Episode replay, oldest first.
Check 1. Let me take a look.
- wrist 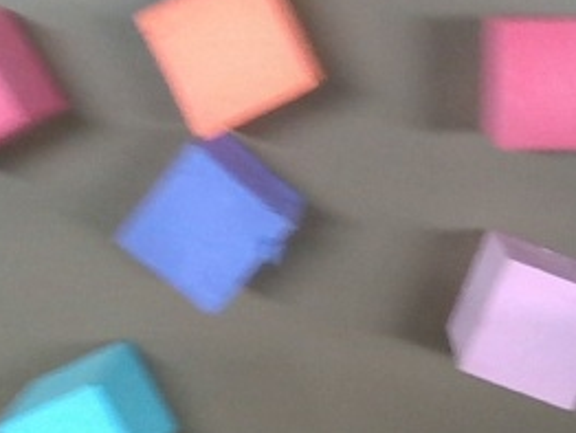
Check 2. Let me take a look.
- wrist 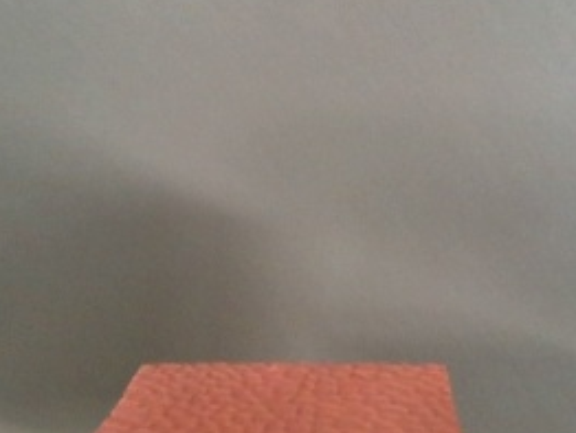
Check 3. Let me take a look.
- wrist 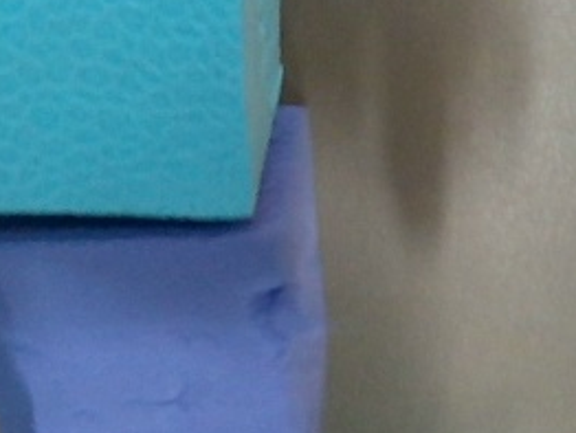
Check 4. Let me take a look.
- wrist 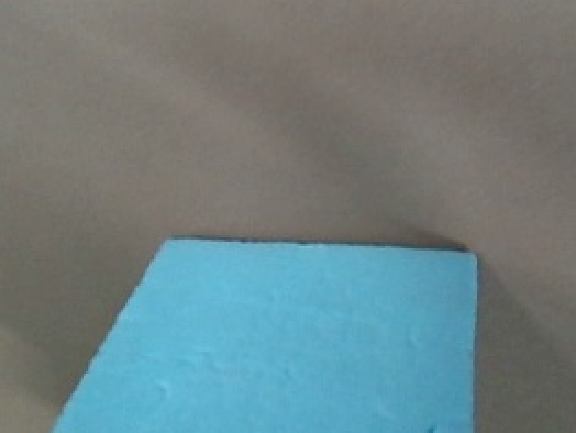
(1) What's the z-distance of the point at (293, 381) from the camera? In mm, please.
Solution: 134
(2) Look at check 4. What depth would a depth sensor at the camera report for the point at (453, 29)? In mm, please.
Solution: 141
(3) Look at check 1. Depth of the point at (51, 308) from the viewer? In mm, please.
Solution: 491
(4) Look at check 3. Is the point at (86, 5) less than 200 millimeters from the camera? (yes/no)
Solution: Yes
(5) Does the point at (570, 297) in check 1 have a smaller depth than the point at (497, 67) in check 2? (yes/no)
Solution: No
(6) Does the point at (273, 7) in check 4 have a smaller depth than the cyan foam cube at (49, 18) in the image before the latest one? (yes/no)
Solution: No
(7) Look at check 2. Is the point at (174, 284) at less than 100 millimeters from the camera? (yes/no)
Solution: No
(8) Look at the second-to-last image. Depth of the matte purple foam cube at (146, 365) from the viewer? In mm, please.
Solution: 147
